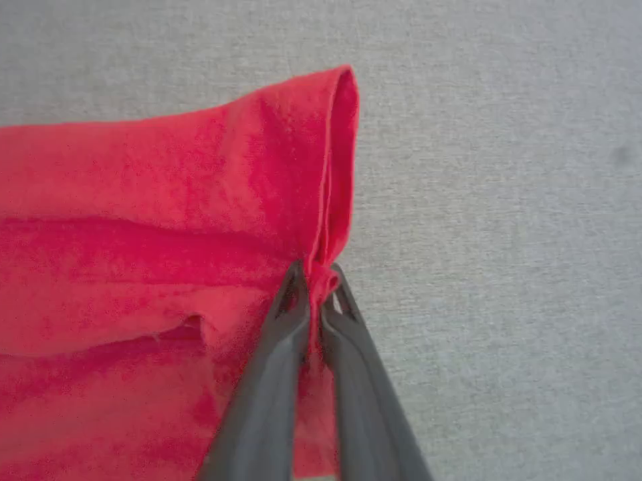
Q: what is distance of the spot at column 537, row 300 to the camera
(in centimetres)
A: 15.6 centimetres
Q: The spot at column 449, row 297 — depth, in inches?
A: 5.9 inches
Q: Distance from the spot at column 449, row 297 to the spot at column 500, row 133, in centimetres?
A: 9.0 centimetres
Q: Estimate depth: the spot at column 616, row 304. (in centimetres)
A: 16.3 centimetres
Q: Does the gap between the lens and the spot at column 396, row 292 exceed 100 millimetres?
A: yes
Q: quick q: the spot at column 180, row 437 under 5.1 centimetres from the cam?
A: no
